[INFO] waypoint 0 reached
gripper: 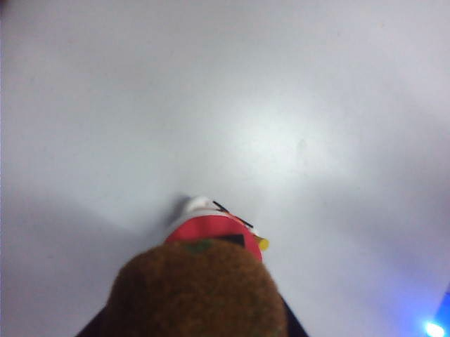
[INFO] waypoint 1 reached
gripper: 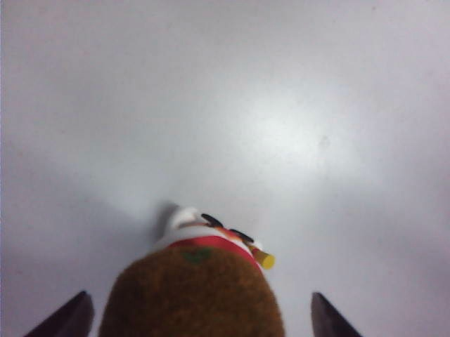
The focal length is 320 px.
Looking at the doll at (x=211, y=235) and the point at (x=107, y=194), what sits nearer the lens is the doll at (x=211, y=235).
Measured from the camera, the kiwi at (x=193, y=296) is 73mm away.
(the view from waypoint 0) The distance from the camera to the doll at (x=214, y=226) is 154mm.
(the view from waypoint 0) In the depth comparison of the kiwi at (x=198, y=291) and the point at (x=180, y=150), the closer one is the kiwi at (x=198, y=291).
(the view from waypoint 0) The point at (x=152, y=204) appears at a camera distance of 191mm.
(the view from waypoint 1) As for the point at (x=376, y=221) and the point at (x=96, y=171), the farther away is the point at (x=376, y=221).
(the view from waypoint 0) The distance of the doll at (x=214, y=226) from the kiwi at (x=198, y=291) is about 84mm.
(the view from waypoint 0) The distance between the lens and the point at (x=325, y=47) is 216mm.
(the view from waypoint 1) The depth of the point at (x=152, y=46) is 156mm.
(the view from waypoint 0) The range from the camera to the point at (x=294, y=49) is 211mm.
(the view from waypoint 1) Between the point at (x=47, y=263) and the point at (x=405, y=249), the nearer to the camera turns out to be the point at (x=47, y=263).
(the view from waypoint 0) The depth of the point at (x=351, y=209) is 218mm.
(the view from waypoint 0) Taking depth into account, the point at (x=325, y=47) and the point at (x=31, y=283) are 230mm apart.
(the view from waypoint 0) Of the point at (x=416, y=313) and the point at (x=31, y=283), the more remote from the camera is the point at (x=416, y=313).
